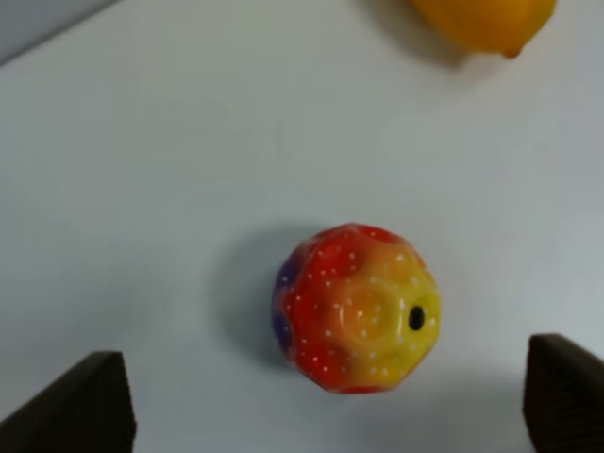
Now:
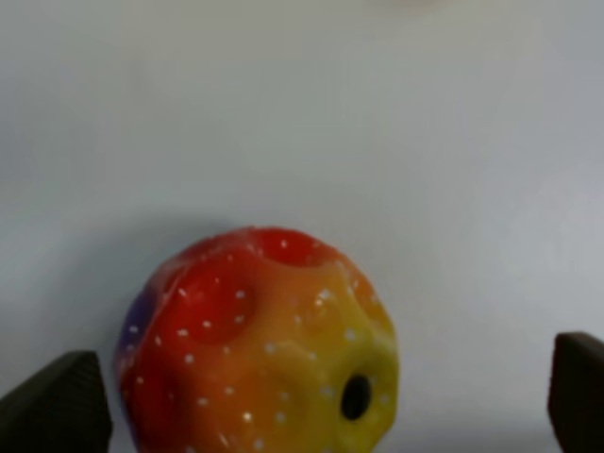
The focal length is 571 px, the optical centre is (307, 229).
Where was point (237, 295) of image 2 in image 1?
[350, 255]
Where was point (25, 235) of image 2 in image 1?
[207, 235]
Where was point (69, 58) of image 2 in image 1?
[235, 131]
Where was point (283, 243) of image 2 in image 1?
[372, 233]
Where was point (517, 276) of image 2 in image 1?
[511, 274]
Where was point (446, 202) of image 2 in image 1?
[464, 224]
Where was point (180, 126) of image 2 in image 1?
[297, 173]
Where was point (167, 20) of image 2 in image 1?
[291, 109]
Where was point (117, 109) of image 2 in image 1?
[261, 162]
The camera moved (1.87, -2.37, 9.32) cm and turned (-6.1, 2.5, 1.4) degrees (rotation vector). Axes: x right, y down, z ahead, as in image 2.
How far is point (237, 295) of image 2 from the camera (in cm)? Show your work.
In image 1: (350, 255)
Lens distortion: small
Corrected for the turn = (350, 255) rotated by (6.1, -2.5, -1.4) degrees = (325, 193)
Shift in y = 193 − 295 = -102 px
Pixels from centre = 193 − 229 = -36 px
Depth = (focal length × move down − pixels from centre × move ahead) ÷ shift = (571 × (-2.37) − (-36) × 9.32) ÷ (-102) = (-1353.27 − (-335.52)) ÷ (-102) = -1017.75 ÷ (-102) = 10.0 cm
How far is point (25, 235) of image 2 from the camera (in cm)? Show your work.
In image 1: (207, 235)
Lens distortion: small
Corrected for the turn = (207, 235) rotated by (6.1, -2.5, -1.4) degrees = (180, 177)
Shift in x = 180 − 25 = 155 px
Pixels from centre = 180 − 307 = -127 px
Depth = (focal length × move right − pixels from centre × move ahead) ÷ shift = (571 × 1.87 − (-127) × 9.32) ÷ 155 = (1067.77 − (-1183.64)) ÷ 155 = 2251.41 ÷ 155 = 14.5 cm
